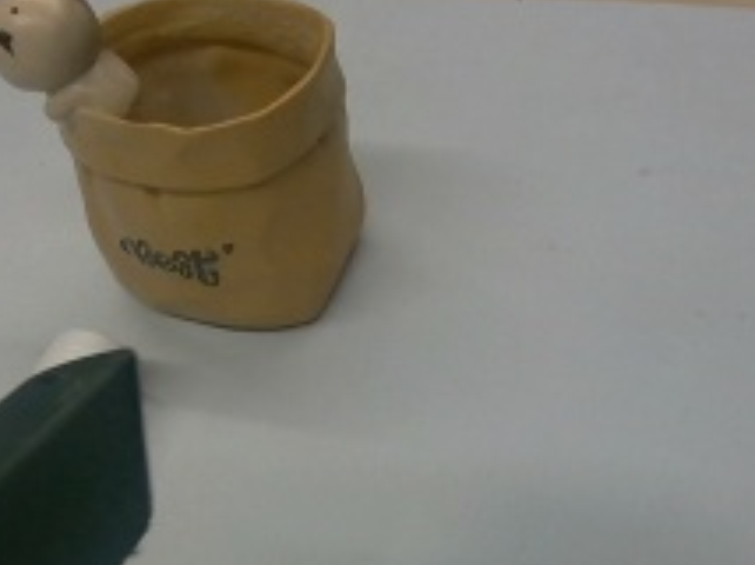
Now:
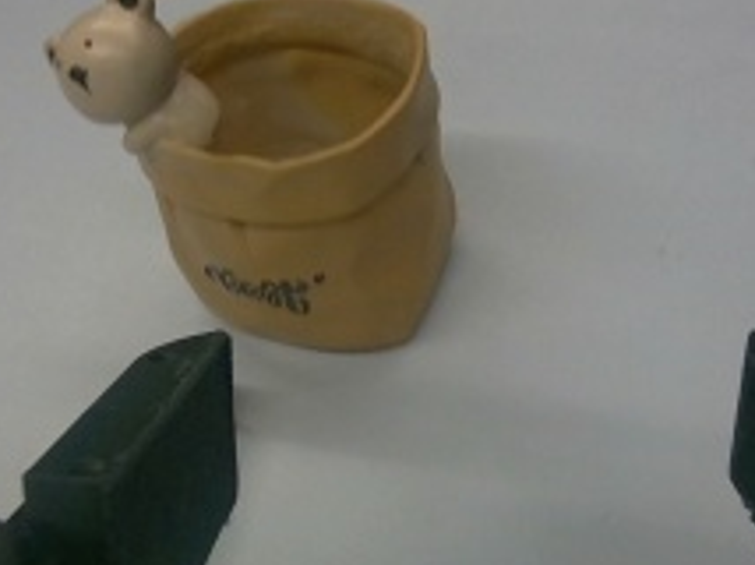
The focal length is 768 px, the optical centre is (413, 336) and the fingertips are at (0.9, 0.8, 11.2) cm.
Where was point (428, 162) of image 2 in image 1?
[334, 145]
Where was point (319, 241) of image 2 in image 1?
[228, 209]
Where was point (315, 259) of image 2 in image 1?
[225, 228]
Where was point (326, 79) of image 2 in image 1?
[244, 76]
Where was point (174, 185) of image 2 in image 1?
[92, 152]
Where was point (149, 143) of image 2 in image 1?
[70, 110]
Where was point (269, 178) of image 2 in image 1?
[182, 143]
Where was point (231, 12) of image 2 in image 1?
[156, 6]
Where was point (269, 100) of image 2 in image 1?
[190, 93]
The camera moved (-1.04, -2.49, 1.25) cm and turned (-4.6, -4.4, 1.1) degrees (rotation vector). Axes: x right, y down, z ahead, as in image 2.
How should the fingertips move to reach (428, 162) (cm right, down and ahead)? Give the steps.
In image 1: (334, 145)
Lens distortion: small
Without the rotation = (334, 145) rotated by (4.6, 4.4, -1.1) degrees = (388, 80)
Parallax in y = 80 − 162 = -82 px
Pixels from centre = 80 − 336 = -256 px
Depth = (focal length × move down − pixels from centre × move ahead) / parallax = (768 × (-2.49) − (-256) × 1.25) / (-82) = (-1912.32 − (-320)) / (-82) = -1592.32 / (-82) = 19.4 cm
Right of the camera = (x − centre x) × depth / focal length = (428 − 413) × 19.4 / 768 = 0.4 cm
Down from the camera = (y − centre y) × depth / focal length = (162 − 336) × 19.4 / 768 = -4.4 cm
From the fingertips = (right, down, depth) − fingertips = (0.4, -4.4, 19.4) − (0.9, 0.8, 11.2) = (-0.5, -5.2, 8.2) cm
If I closed now, would that point be between the fingertips? no
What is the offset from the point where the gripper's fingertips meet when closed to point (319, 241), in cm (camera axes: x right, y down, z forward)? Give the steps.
In image 1: (228, 209)
Lens distortion: small
Without the rotation = (228, 209) rotated by (4.6, 4.4, -1.1) degrees = (284, 150)
Parallax in y = 150 − 241 = -91 px
Pixels from centre = 150 − 336 = -186 px
Depth = (focal length × move down − pixels from centre × move ahead) / parallax = (768 × (-2.49) − (-186) × 1.25) / (-91) = (-1912.32 − (-232.5)) / (-91) = -1679.82 / (-91) = 18.5 cm
Right of the camera = (x − centre x) × depth / focal length = (319 − 413) × 18.5 / 768 = -2.3 cm
Down from the camera = (y − centre y) × depth / focal length = (241 − 336) × 18.5 / 768 = -2.3 cm
From the fingertips = (right, down, depth) − fingertips = (-2.3, -2.3, 18.5) − (0.9, 0.8, 11.2) = (-3.2, -3.1, 7.3) cm
If I closed now, would that point be between the fingertips? no
